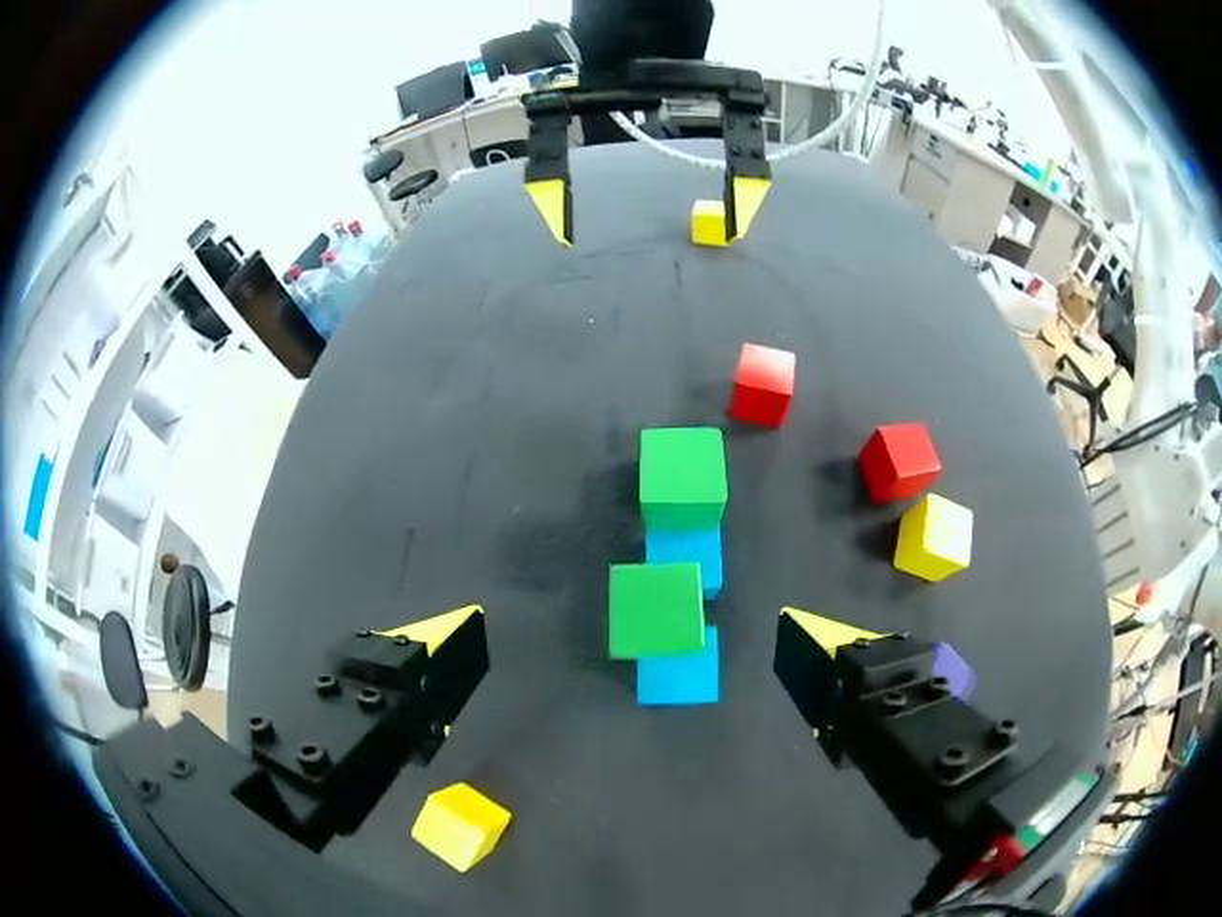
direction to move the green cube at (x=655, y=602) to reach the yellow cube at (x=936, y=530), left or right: right
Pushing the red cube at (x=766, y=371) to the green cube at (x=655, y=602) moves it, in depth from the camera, closer
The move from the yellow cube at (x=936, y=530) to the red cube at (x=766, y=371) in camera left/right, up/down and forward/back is 7.1 centimeters left, 7.9 centimeters up and 5.1 centimeters forward.
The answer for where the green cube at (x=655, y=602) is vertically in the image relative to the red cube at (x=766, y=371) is down.
